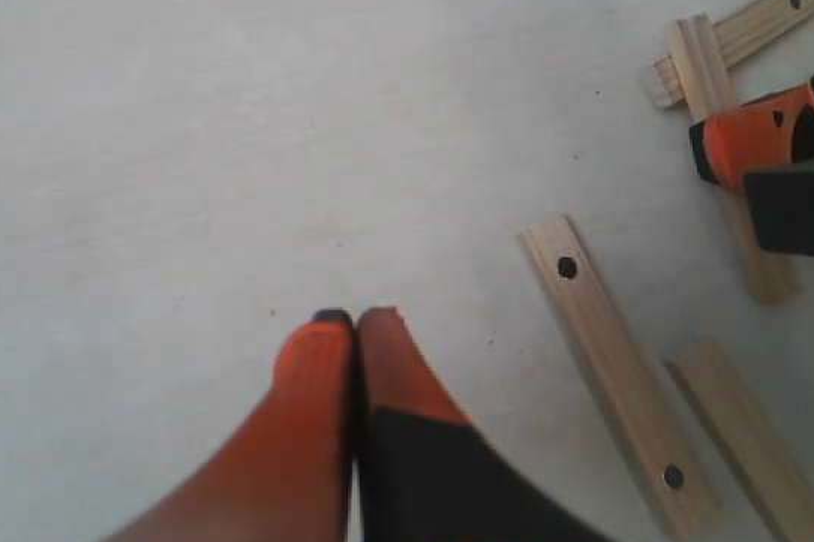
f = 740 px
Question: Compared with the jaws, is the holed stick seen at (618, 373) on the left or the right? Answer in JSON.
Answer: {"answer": "right"}

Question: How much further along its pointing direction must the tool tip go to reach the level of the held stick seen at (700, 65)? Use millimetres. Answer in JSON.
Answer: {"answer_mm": 200}

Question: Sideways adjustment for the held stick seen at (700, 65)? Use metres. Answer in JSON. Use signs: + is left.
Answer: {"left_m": -0.142}

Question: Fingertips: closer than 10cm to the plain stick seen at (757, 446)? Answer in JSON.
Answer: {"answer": false}

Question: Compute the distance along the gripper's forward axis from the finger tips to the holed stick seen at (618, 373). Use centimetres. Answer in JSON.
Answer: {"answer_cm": 11.5}

